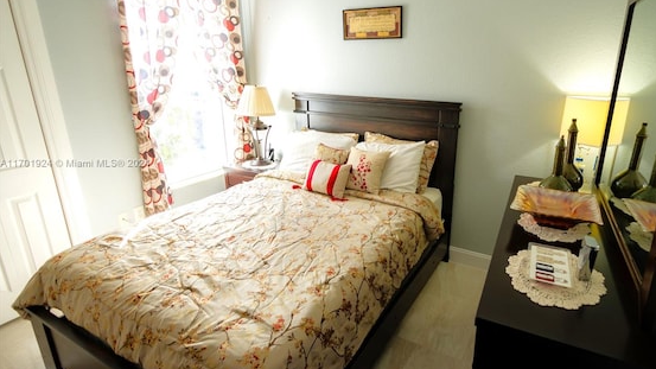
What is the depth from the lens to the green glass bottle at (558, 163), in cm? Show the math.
Opposite edges: (561, 135), (569, 191)
Real size across the view ~ 30.3 cm
Apparent size = sqrt((569 - 561)**2 + (191 - 135)**2) = 57 px
Focal length ~ 340 px
Distance = focal length * real size / apparent size = 340 * 30.3 / 57 = 180.7 cm
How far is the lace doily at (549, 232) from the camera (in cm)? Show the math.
Opposite edges: (517, 223), (588, 234)
Real size across the view ~ 32.7 cm
Apparent size = sqrt((588 - 517)**2 + (234 - 223)**2) = 72 px
Distance = focal length * real size / apparent size = 340 * 32.7 / 72 = 154.4 cm
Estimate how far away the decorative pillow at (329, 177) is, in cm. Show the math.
Opposite edges: (307, 173), (346, 183)
Real size across the view ~ 29.3 cm
Apparent size = sqrt((346 - 307)**2 + (183 - 173)**2) = 40 px
Distance = focal length * real size / apparent size = 340 * 29.3 / 40 = 249.1 cm
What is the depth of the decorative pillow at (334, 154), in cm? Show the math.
Opposite edges: (316, 150), (348, 158)
Real size across the view ~ 25.3 cm
Apparent size = sqrt((348 - 316)**2 + (158 - 150)**2) = 33 px
Distance = focal length * real size / apparent size = 340 * 25.3 / 33 = 260.7 cm
